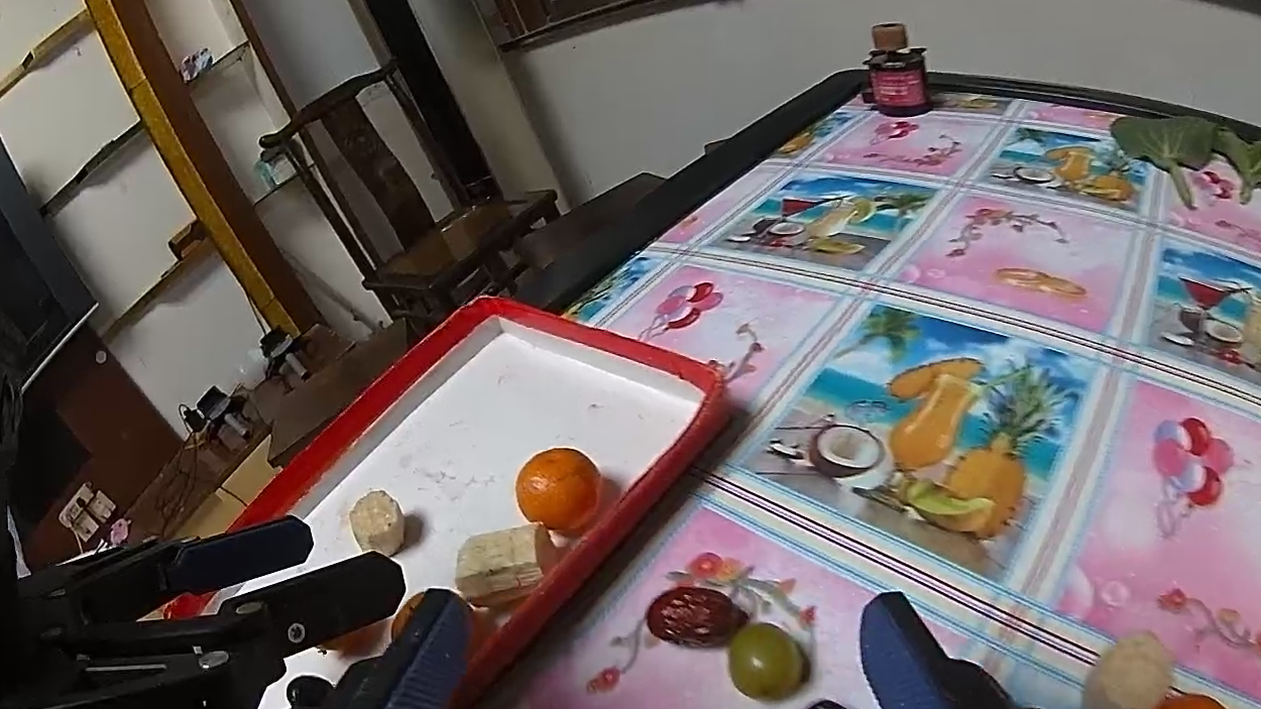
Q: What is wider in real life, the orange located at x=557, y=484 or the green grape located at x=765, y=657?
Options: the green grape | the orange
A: the orange
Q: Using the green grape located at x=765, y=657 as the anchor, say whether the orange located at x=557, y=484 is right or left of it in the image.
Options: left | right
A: left
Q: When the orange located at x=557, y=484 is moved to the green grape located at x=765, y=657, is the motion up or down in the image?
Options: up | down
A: down
